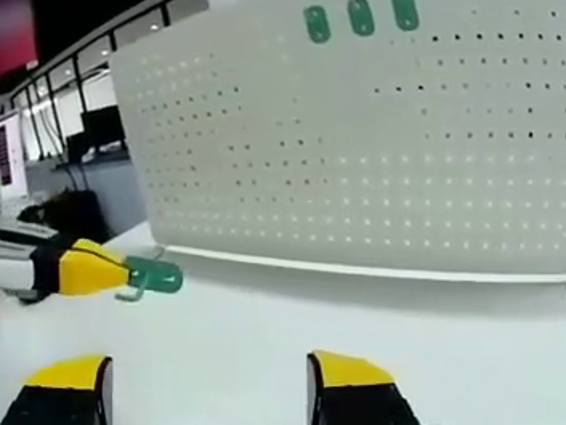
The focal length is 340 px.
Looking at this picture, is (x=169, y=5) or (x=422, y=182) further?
(x=169, y=5)

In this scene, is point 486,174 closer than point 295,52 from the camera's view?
Yes

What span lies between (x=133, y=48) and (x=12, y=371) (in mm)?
510

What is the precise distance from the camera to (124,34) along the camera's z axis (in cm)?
373.2

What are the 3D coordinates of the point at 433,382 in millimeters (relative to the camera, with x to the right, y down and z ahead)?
(143, 149, 256)

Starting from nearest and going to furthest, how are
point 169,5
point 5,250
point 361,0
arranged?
point 5,250 → point 361,0 → point 169,5

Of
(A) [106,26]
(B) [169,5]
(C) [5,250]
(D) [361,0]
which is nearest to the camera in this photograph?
(C) [5,250]

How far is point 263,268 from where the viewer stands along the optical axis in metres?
0.50

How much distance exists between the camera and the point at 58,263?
17.9 cm

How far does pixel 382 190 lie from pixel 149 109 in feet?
1.21

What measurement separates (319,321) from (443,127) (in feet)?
0.83

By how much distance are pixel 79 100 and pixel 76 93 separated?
0.14 m

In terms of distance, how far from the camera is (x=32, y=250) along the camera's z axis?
176mm

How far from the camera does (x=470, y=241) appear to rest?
0.37 m

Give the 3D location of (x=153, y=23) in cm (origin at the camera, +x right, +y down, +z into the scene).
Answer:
(-151.6, -238.2, 352.5)

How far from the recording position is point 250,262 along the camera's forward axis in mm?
521

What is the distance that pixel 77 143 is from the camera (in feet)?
8.24

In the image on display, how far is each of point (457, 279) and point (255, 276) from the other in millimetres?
281

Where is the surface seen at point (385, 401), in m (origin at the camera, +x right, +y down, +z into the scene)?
(0.030, 0.050, 0.078)

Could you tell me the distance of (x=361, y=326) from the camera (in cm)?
34.9

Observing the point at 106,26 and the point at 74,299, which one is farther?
the point at 106,26

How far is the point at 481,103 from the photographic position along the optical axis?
30.7 cm

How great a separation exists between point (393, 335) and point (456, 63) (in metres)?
0.29
